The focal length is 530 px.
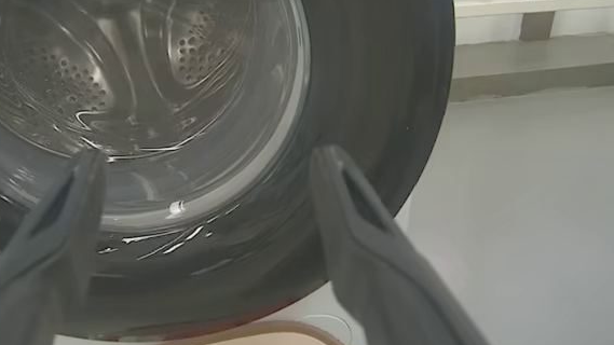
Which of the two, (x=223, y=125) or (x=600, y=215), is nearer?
(x=223, y=125)

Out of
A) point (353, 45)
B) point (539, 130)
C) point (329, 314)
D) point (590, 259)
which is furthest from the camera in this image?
point (539, 130)

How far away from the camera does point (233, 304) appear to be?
0.489m

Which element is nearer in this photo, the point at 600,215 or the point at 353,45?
the point at 353,45

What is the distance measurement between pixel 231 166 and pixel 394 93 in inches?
6.55

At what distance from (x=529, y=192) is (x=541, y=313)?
0.352 m

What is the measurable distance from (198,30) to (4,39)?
16.5 centimetres

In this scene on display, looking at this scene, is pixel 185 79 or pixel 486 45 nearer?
pixel 185 79

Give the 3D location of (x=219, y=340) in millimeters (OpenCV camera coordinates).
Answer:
(-95, 183, 586)

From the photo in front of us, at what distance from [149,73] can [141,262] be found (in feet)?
0.566

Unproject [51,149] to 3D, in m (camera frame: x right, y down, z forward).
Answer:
(-0.235, -0.019, 0.459)

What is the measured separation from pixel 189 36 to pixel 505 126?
1152 millimetres

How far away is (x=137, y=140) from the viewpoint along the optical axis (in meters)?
0.489

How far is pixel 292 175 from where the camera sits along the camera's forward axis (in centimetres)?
47.5

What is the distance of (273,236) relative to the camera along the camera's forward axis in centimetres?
49.1

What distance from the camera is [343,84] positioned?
1.413ft

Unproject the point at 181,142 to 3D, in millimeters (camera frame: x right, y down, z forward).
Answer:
(-118, -27, 496)

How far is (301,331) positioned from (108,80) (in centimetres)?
34.5

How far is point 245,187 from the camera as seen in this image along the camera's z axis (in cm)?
48.7

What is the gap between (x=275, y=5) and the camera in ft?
1.400

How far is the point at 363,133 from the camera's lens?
1.442ft

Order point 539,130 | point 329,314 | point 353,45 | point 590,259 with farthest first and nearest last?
1. point 539,130
2. point 590,259
3. point 329,314
4. point 353,45

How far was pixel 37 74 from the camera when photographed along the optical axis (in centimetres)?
42.9
